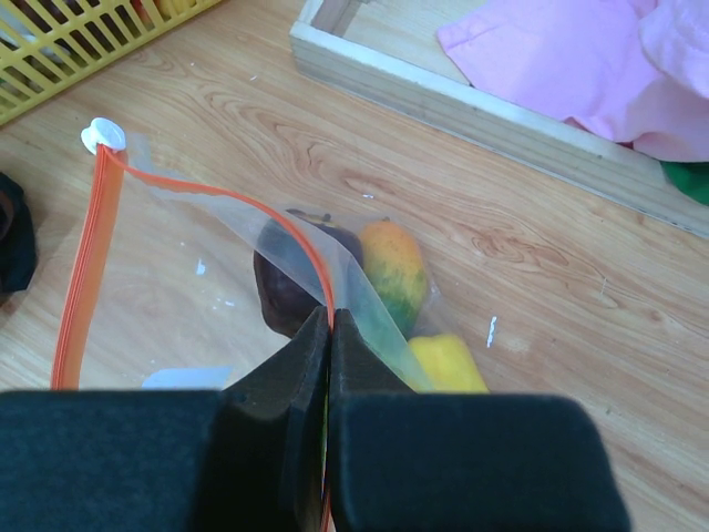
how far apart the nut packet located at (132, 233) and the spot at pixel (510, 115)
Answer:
I can't see the nut packet here.
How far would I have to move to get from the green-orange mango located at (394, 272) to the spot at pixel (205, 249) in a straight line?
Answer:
177 mm
